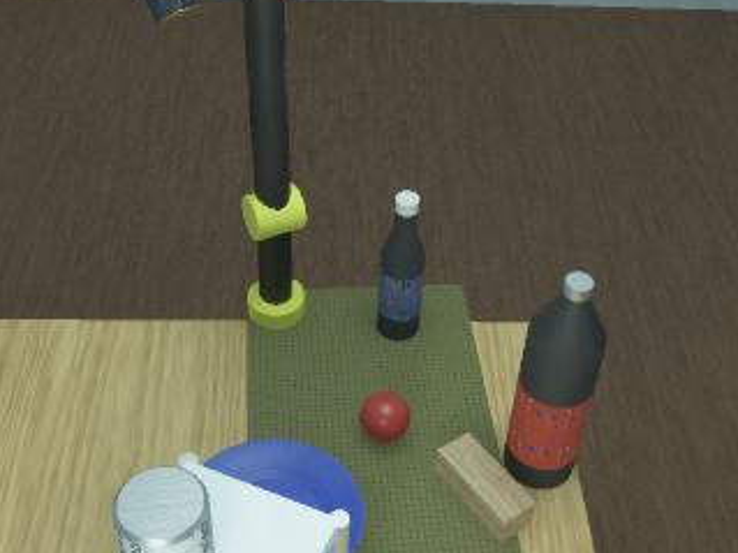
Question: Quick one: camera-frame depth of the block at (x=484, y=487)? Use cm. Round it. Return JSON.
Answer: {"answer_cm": 128}

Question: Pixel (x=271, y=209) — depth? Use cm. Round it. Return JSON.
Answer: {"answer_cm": 138}

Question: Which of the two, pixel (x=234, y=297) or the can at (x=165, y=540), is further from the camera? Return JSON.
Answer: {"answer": "pixel (x=234, y=297)"}

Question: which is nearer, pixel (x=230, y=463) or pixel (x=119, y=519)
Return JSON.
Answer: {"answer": "pixel (x=119, y=519)"}

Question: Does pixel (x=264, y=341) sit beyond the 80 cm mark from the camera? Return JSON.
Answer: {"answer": true}

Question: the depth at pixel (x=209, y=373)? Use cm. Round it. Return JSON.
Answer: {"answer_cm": 145}

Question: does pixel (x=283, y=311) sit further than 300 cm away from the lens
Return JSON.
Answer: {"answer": false}

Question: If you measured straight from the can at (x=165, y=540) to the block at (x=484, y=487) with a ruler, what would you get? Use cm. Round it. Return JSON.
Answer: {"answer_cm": 56}

